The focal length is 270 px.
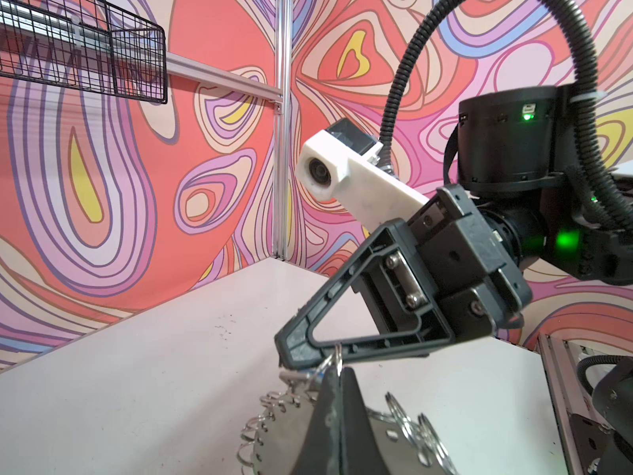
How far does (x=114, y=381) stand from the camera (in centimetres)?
41.4

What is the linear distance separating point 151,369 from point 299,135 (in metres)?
0.624

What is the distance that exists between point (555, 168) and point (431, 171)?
0.464m

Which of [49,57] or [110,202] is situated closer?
[49,57]

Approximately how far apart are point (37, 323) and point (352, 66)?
77.7cm

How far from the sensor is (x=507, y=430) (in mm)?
346

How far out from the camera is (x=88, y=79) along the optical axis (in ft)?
1.421

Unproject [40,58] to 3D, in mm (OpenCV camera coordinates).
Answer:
(-388, -238, 408)

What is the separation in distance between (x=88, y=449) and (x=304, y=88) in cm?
77.5

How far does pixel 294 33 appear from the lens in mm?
722

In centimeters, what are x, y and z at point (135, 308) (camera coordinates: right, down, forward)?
(-37.5, 13.9, 59.3)

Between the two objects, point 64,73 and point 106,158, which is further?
point 106,158

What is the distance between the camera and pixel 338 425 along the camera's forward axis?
2.69 inches

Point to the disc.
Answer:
(284, 436)

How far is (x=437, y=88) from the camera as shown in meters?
0.547

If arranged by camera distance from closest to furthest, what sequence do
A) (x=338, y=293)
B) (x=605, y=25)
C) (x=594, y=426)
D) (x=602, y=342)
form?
(x=338, y=293) → (x=594, y=426) → (x=605, y=25) → (x=602, y=342)

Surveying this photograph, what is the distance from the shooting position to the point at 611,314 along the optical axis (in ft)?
1.522

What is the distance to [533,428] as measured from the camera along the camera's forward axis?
13.65 inches
